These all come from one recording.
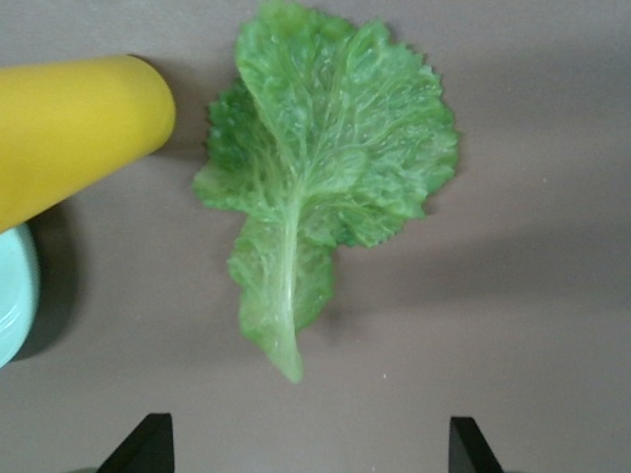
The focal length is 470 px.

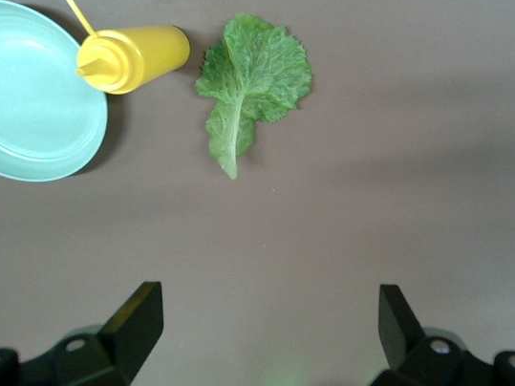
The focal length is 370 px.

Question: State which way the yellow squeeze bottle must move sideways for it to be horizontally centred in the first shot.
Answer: right

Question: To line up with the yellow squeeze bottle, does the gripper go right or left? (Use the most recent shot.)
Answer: left

